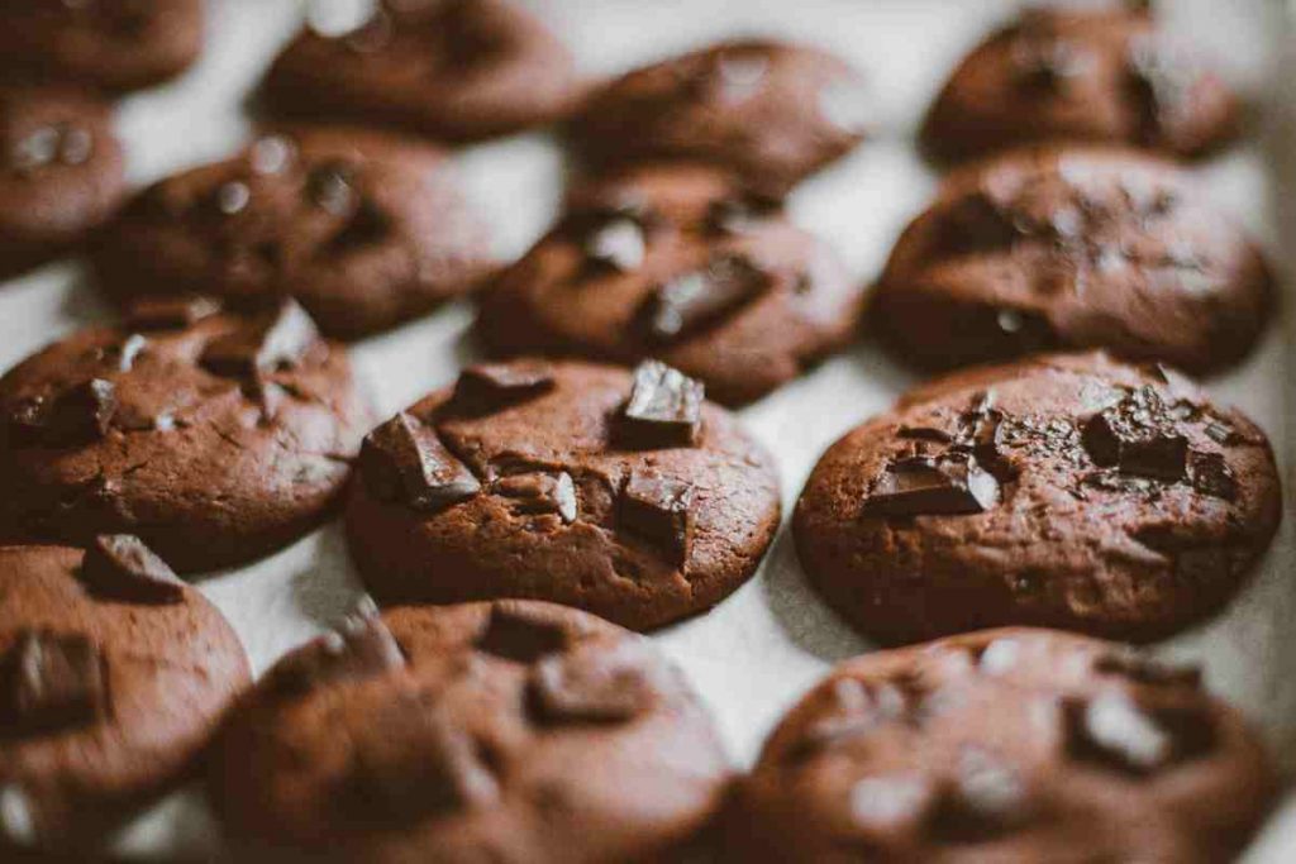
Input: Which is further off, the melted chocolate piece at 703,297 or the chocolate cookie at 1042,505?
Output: The melted chocolate piece
